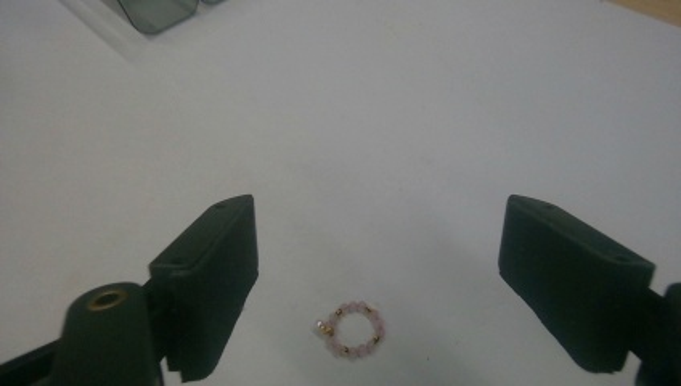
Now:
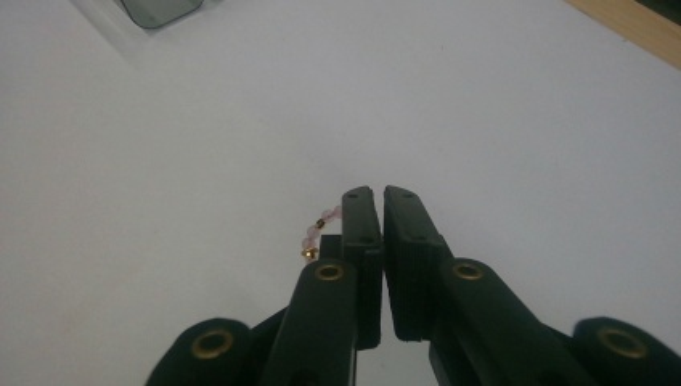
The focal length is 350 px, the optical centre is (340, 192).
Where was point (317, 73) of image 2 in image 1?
[304, 56]
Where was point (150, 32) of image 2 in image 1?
[149, 37]
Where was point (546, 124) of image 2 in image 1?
[532, 80]
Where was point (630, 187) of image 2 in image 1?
[625, 128]
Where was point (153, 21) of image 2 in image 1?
[152, 28]
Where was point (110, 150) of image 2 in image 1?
[112, 135]
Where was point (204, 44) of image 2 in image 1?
[199, 42]
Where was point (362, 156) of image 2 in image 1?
[350, 121]
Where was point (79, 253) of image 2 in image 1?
[82, 223]
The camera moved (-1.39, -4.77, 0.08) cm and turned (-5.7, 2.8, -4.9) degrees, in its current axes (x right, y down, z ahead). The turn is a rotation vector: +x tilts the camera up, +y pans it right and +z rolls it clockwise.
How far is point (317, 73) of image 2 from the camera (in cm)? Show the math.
Match in image 1: (304, 56)
Lens distortion: small
Without the rotation = (304, 56) rotated by (5.7, -2.8, 4.9) degrees = (298, 10)
Disparity in y = 10 - 73 = -63 px
Pixels from centre = 10 - 192 = -182 px
Depth = (focal length * move down - pixels from centre * move ahead) / disparity = (350 * (-4.77) - (-182) * 0.08) / (-63) = (-1669.5 - (-14.56)) / (-63) = -1654.94 / (-63) = 26.3 cm
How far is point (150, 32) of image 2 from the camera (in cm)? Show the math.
Match in image 1: (149, 37)
Lens distortion: small
Without the rotation = (149, 37) rotated by (5.7, -2.8, 4.9) degrees = (132, -30)
Disparity in y = -30 - 32 = -62 px
Pixels from centre = -30 - 192 = -222 px
Depth = (focal length * move down - pixels from centre * move ahead) / disparity = (350 * (-4.77) - (-222) * 0.08) / (-62) = (-1669.5 - (-17.76)) / (-62) = -1651.74 / (-62) = 26.6 cm
